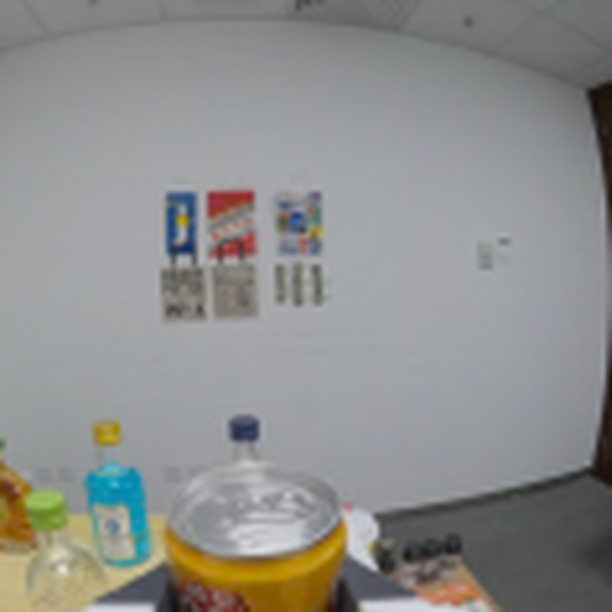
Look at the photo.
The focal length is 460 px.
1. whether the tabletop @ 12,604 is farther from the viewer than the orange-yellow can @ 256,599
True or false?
True.
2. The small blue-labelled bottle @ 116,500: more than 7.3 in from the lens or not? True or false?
True.
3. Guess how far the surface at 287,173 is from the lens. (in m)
1.983 m.
